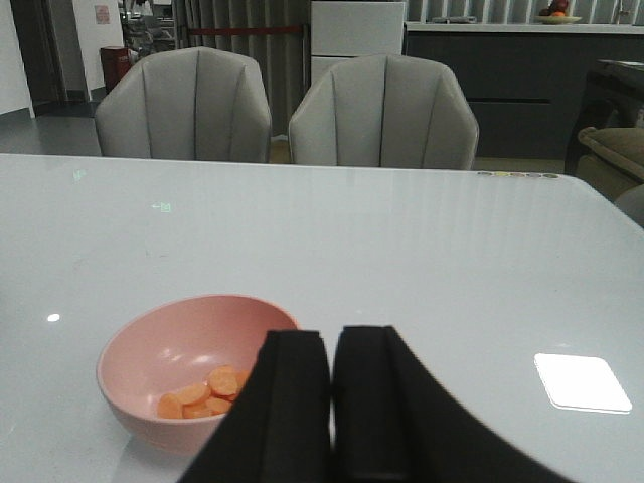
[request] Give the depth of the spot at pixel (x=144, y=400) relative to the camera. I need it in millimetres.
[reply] 350 millimetres.
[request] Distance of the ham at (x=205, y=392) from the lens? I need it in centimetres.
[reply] Roughly 36 centimetres from the viewpoint.
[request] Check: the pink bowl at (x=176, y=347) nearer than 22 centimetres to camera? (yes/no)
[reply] No.
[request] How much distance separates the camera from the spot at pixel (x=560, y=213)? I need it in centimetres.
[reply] Its depth is about 71 centimetres.
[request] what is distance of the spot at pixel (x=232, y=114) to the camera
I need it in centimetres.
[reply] I'd estimate 136 centimetres.
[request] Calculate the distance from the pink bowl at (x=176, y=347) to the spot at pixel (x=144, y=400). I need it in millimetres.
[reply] 50 millimetres or so.
